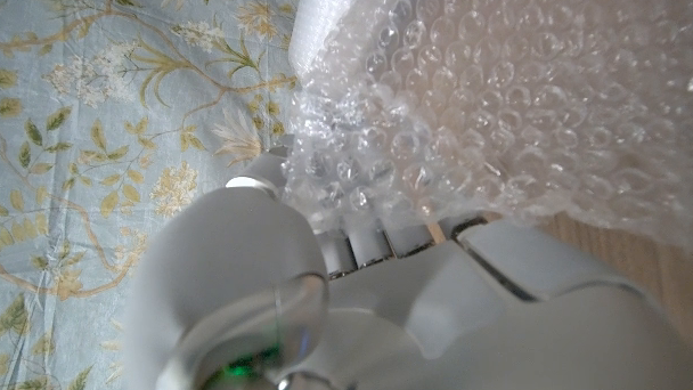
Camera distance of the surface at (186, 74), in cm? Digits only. 52.5
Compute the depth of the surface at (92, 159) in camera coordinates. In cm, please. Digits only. 44.3
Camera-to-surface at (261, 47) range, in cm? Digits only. 61.9
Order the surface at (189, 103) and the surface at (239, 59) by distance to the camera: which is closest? surface at (189, 103)
